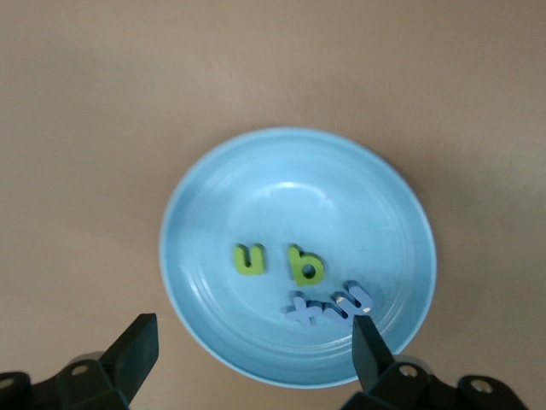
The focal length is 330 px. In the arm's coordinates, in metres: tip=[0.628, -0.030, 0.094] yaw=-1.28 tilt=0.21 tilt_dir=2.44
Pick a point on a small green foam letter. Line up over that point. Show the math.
Small green foam letter: pixel (249, 260)
Where the gripper would land: (283, 264)
Gap right in the picture ≈ -0.028 m
Gap up in the picture ≈ 0.002 m
Picture right, in the arm's axes = (cos(yaw), sin(yaw)) = (cos(-1.28), sin(-1.28)) = (0.287, -0.958)
Picture up, in the arm's axes = (-sin(yaw), cos(yaw)) = (0.958, 0.287)
Move = gap right × picture right + gap up × picture up = -0.028 × (0.287, -0.958) + 0.002 × (0.958, 0.287) = (-0.006, 0.027) m
New position = tip + move = (0.628, -0.030) + (-0.006, 0.027) = (0.622, -0.003) m
Length of the move = √((-0.006)² + 0.027²) = 0.028 m
Lined up before the move (within 0.02 m)? 0.028 ≥ 0.02, so no
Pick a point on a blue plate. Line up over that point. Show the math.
Blue plate: pixel (275, 188)
Where the gripper would land: (283, 264)
Gap right in the picture ≈ -0.005 m
Gap up in the picture ≈ 0.060 m
Picture right, in the arm's axes = (cos(yaw), sin(yaw)) = (cos(-1.28), sin(-1.28)) = (0.287, -0.958)
Picture up, in the arm's axes = (-sin(yaw), cos(yaw)) = (0.958, 0.287)
Move = gap right × picture right + gap up × picture up = -0.005 × (0.287, -0.958) + 0.060 × (0.958, 0.287) = (0.056, 0.022) m
New position = tip + move = (0.628, -0.030) + (0.056, 0.022) = (0.684, -0.008) m
Length of the move = √(0.056² + 0.022²) = 0.060 m
Lined up before the move (within 0.02 m)? 0.060 ≥ 0.02, so no
